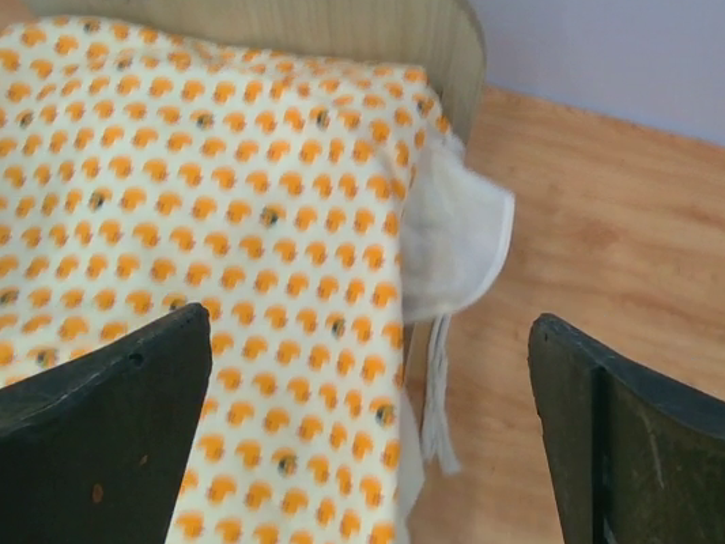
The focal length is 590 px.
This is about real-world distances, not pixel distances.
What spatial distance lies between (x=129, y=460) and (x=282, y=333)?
0.828ft

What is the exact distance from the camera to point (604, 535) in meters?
0.09

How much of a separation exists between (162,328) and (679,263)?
0.54 metres

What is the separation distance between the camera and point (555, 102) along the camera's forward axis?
609 millimetres

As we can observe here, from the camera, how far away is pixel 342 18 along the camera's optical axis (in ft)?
1.39

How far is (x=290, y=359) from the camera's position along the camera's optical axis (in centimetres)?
35.2

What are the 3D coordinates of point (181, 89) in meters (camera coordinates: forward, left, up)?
(0.404, 0.125, 0.127)

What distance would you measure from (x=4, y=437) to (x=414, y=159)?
0.34 m

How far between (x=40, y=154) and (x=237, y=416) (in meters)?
0.22

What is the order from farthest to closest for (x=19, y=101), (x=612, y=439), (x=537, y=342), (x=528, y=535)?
(x=528, y=535)
(x=19, y=101)
(x=537, y=342)
(x=612, y=439)

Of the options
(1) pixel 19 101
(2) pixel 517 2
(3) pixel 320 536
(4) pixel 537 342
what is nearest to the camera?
(4) pixel 537 342

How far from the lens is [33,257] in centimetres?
37.8

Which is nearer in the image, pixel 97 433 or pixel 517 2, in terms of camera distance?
pixel 97 433

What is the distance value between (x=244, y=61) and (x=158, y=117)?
0.09m

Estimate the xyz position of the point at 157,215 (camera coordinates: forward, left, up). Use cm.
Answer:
(37.8, 13.1, 3.6)

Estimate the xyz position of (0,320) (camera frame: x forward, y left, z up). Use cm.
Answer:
(36.8, 22.2, -2.9)

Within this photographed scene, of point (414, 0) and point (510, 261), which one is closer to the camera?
point (414, 0)

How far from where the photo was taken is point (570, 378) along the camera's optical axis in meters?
0.11

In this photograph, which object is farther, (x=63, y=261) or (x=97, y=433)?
(x=63, y=261)

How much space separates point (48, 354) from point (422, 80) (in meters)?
0.30

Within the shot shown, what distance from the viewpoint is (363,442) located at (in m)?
0.33

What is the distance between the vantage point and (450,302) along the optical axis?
390mm

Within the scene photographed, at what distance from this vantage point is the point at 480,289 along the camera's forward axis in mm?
399
